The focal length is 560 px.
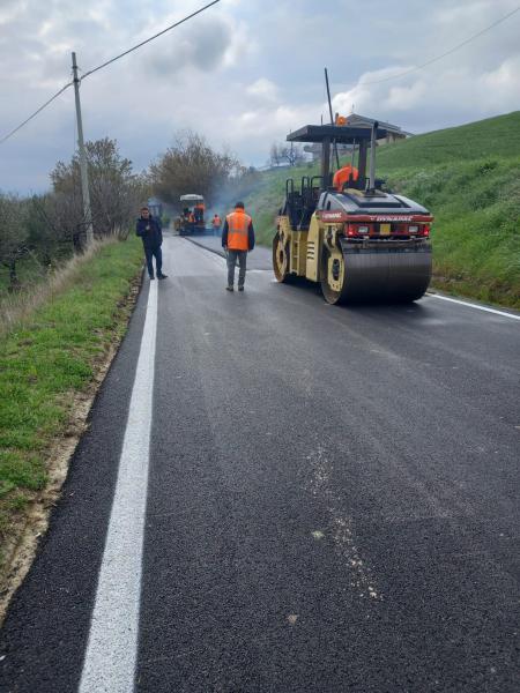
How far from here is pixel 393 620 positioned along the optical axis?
7.29 feet

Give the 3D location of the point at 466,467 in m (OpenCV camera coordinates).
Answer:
(1.28, 0.75, 3.48)

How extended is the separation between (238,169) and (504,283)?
53.6 m

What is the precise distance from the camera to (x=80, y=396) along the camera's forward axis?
16.1ft

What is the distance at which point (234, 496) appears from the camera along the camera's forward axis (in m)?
3.18

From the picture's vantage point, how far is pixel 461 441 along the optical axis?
384 cm

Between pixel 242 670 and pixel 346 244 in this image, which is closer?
pixel 242 670

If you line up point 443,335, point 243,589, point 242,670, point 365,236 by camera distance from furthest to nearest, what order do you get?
point 365,236 → point 443,335 → point 243,589 → point 242,670

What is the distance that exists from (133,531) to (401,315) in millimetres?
6260

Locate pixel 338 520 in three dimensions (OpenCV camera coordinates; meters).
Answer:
(0.41, 0.91, 2.93)

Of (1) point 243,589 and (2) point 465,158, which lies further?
(2) point 465,158

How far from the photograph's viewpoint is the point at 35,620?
2260mm

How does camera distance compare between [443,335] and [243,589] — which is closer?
[243,589]

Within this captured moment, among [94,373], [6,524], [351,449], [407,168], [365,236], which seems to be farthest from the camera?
[407,168]

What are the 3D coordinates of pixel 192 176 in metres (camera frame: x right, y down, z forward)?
(-7.30, -18.41, 60.69)

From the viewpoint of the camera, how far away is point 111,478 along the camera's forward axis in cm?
342

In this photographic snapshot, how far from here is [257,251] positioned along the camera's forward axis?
75.7 feet

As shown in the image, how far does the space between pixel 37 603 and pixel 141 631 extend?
0.49 meters

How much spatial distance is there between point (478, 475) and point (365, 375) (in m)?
2.08

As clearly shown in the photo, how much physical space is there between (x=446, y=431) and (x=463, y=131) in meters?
41.3

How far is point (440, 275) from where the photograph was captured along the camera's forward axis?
1218 centimetres

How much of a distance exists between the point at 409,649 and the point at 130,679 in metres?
1.02

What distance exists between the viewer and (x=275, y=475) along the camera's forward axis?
11.2 feet
